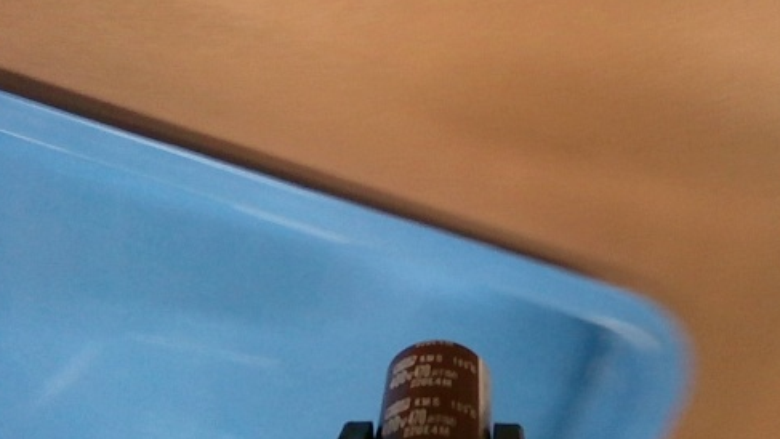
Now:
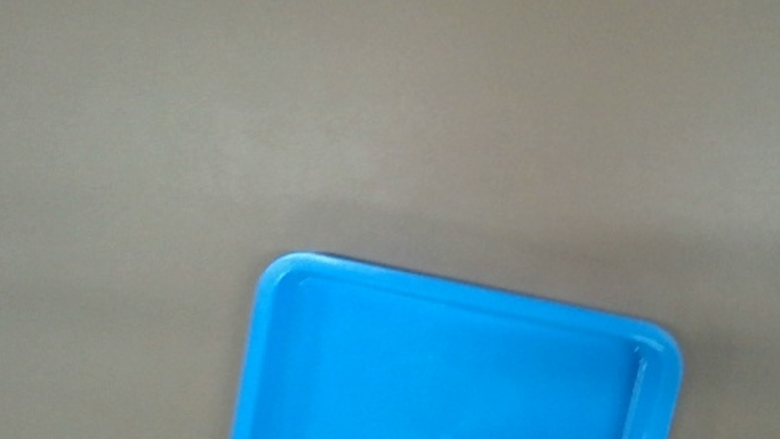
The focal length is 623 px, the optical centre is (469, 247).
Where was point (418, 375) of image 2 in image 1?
[174, 325]
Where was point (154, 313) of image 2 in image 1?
out of view
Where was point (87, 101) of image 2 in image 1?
out of view
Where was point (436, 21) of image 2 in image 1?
out of view
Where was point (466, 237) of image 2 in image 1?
[275, 56]
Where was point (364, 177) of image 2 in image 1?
out of view
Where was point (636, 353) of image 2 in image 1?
[601, 333]
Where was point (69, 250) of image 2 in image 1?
out of view
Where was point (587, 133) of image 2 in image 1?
out of view
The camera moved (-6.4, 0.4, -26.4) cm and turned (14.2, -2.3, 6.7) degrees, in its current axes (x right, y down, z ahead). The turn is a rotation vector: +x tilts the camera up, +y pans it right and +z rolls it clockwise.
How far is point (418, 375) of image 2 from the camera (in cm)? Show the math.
Same point in image 1: (174, 325)
Lens distortion: small
Corrected for the turn = (174, 325) rotated by (-14.2, 2.3, -6.7) degrees = (205, 522)
Shift in x = 205 - 418 = -213 px
Pixels from centre = 205 - 469 = -264 px
Depth = (focal length · move right - pixels from centre · move ahead) / shift = (623 · (-6.4) - (-264) · (-26.4)) / (-213) = (-3987.2 - 6969.6) / (-213) = -10956.8 / (-213) = 51.4 cm
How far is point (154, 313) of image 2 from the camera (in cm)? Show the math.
Same point in image 1: out of view, so can't triangulate
Depth ≈ 51.2 cm
